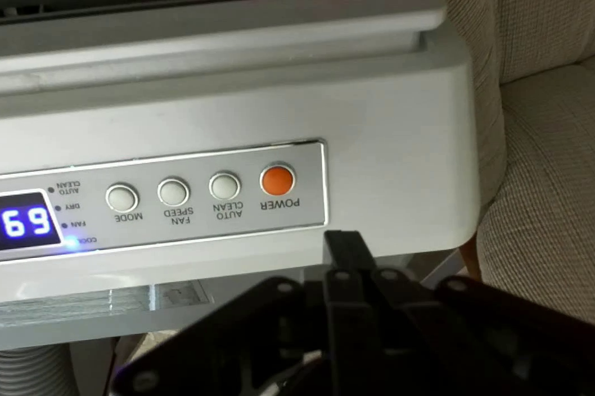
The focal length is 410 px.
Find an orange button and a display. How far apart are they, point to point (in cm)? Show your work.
Orange button: at (276, 180), depth ~ 20.4 cm
Display: at (11, 219), depth ~ 20.5 cm
Difference in the image plane ~ 13.3 cm
Depth difference = 20.5 - 20.4 = 0.1 cm
Distance = sqrt(difference in the image plane**2 + depth difference**2) = sqrt(13.3**2 + 0.1**2) = 13.3 cm
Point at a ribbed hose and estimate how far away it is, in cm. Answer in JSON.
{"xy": [31, 378], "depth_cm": 67.9}
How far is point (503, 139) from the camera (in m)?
0.526
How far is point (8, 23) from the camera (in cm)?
20.6
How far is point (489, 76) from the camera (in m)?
0.437
